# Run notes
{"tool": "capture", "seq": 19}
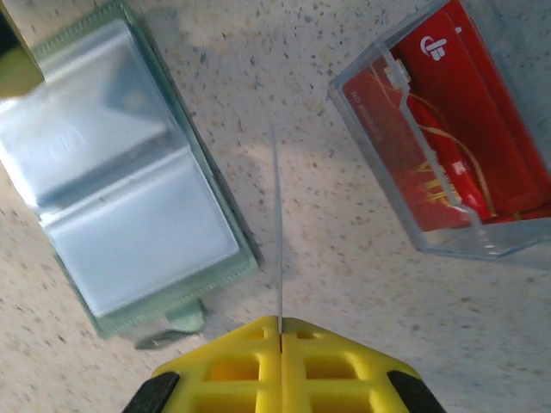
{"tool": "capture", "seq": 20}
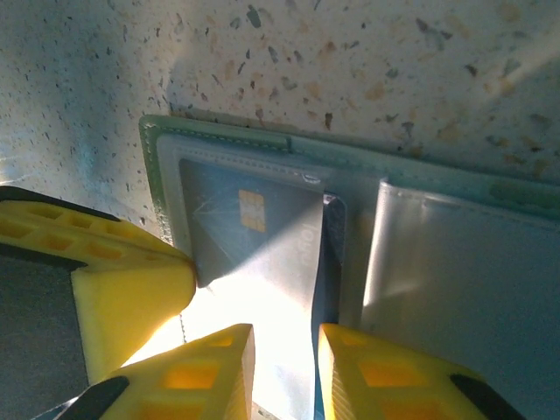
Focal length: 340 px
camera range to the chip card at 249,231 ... 94 millimeters.
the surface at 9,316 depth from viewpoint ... 82 millimeters.
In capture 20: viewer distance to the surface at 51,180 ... 202 millimeters.
